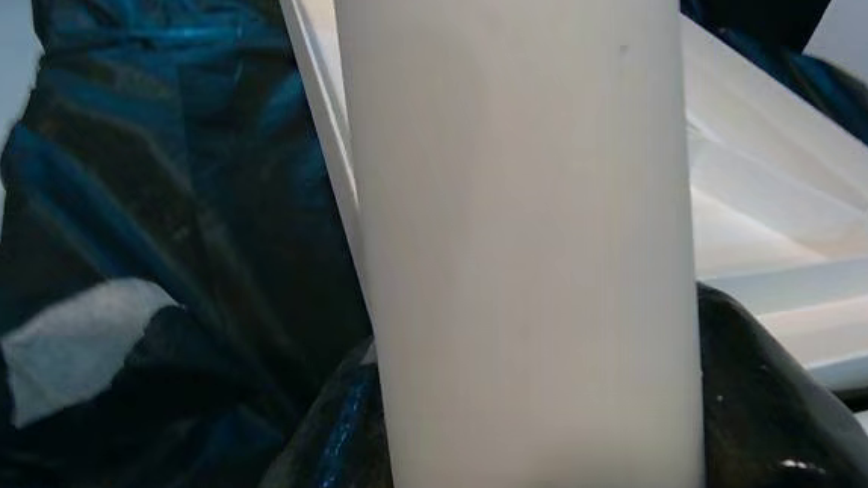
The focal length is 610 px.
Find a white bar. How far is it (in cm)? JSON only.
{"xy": [510, 29], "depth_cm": 5.5}
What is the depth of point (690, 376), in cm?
6.2
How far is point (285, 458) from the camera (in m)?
0.064
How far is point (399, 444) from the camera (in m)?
0.062
